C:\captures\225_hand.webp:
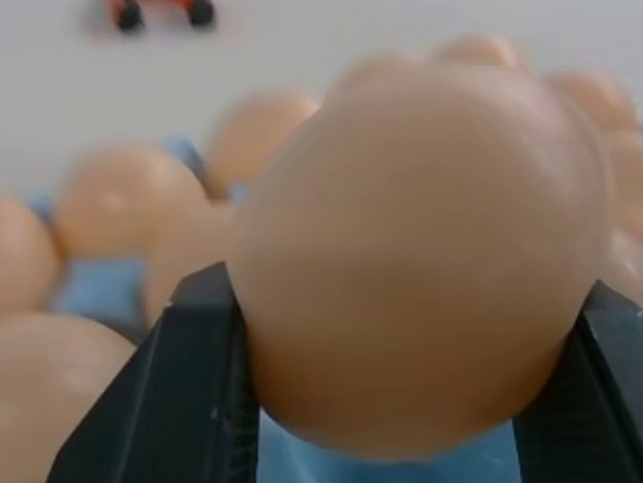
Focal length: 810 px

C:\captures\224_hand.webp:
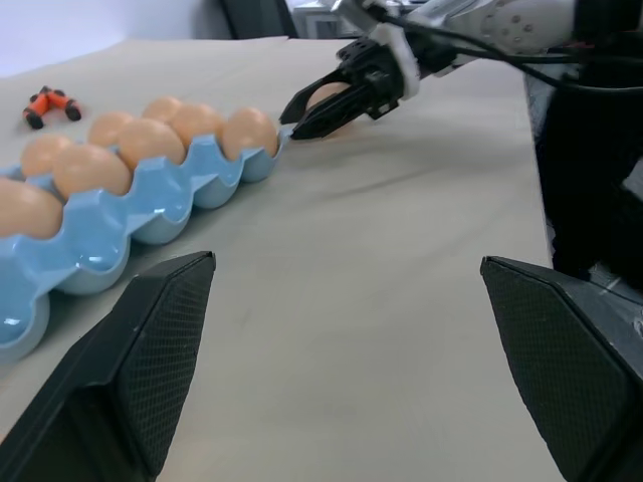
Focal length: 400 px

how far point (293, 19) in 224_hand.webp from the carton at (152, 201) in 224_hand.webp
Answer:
1100 millimeters
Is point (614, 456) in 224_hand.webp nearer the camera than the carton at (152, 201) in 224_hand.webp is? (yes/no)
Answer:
Yes
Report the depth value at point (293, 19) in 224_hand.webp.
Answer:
1128 millimeters
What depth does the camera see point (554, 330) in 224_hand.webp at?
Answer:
72 millimeters
